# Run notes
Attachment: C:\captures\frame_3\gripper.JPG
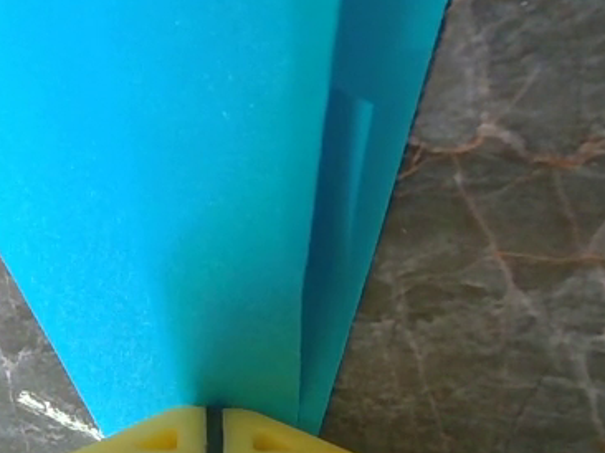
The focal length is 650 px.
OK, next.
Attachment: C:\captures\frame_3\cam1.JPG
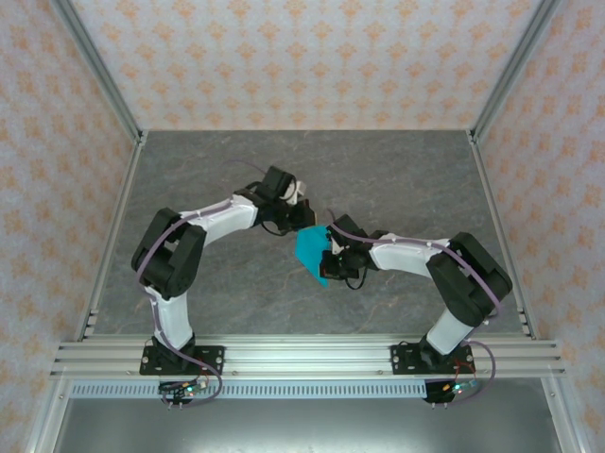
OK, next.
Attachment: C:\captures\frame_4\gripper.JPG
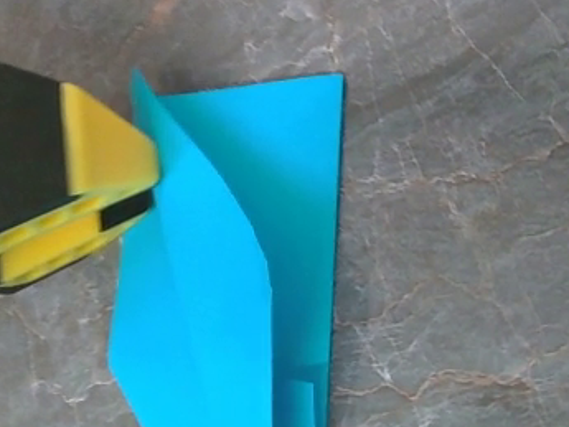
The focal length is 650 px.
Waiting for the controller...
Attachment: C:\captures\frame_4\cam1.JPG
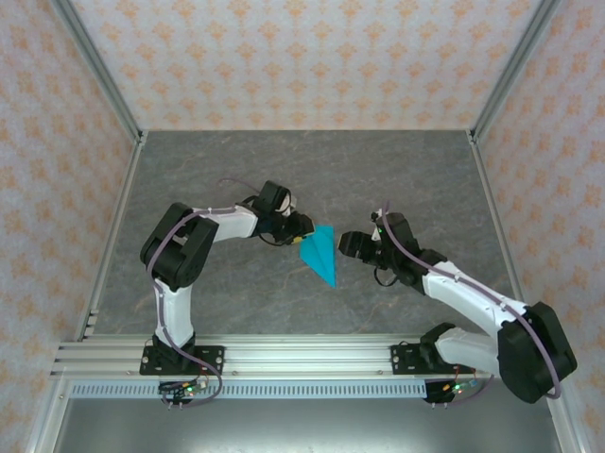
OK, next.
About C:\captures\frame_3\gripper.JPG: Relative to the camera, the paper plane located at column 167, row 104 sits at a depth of 7.6 centimetres.
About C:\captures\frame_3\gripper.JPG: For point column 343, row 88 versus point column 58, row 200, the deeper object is point column 58, row 200.
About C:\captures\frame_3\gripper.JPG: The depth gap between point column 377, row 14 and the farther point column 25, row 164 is 2.6 centimetres.
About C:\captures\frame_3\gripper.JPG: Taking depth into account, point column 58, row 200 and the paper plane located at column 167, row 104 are 2.6 centimetres apart.
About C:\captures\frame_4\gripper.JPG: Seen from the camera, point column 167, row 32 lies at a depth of 25.5 centimetres.
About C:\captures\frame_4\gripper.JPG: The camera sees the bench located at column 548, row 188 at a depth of 16.7 centimetres.
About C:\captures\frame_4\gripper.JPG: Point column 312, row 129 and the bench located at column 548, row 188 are 7.3 centimetres apart.
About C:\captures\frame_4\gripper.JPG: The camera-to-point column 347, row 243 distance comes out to 19.5 centimetres.
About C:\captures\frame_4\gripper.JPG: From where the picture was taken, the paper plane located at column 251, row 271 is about 19.1 centimetres away.
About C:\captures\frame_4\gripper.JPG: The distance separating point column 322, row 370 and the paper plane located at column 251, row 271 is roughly 3.6 centimetres.
